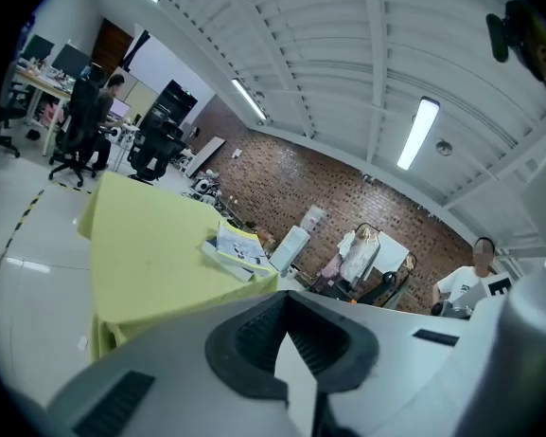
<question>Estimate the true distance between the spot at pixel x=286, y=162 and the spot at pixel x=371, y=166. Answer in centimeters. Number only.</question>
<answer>189.1</answer>
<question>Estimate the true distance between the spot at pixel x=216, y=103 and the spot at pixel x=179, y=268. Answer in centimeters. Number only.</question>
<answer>881.7</answer>
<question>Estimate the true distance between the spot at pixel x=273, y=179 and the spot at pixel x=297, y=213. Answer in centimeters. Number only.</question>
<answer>106.1</answer>
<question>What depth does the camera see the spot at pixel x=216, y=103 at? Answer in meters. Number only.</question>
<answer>6.091</answer>
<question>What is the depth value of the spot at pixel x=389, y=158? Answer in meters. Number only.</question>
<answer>2.178</answer>
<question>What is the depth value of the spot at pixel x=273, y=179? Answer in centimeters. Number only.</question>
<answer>332.4</answer>
